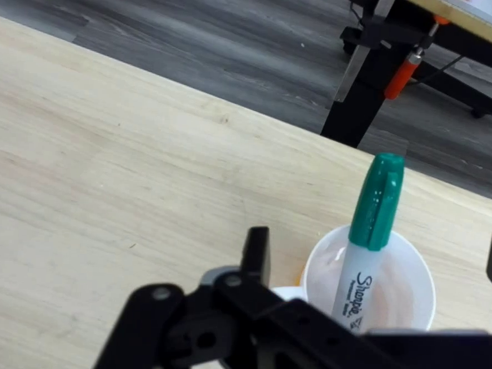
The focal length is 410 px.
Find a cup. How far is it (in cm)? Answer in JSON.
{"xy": [402, 308], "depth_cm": 22.3}
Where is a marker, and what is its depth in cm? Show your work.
Position in the image: (377, 204)
Opposite edges: (348, 236), (385, 246)
Size in pixels = sqrt((385 - 348)^2 + (246 - 236)^2) = 38 px
True size ≈ 2.0 cm
Depth = focal length * true size / size in pixels = 410 * 2.0 / 38 = 21.6 cm
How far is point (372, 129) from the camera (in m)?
1.499
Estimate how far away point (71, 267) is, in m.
0.266
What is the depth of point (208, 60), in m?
1.469
